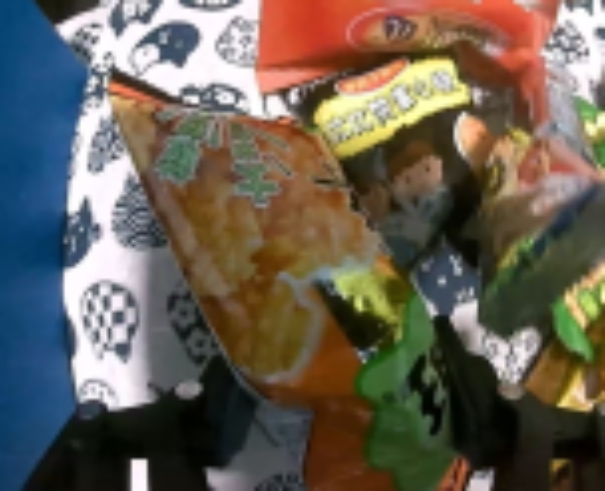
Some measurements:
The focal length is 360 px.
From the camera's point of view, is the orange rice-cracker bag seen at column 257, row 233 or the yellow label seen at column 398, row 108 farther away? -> yellow label
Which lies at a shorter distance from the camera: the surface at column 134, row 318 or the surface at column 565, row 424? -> surface at column 565, row 424
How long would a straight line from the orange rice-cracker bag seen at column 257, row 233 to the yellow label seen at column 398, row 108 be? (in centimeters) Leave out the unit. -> 8.5
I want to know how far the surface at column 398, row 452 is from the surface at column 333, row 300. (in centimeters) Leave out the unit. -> 4.1
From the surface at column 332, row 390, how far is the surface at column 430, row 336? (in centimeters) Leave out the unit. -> 3.2
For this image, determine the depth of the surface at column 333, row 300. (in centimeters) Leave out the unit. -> 7.8
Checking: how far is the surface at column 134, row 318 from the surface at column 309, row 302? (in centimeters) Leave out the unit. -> 9.4
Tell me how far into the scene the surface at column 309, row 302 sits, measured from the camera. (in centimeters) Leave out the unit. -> 7.8
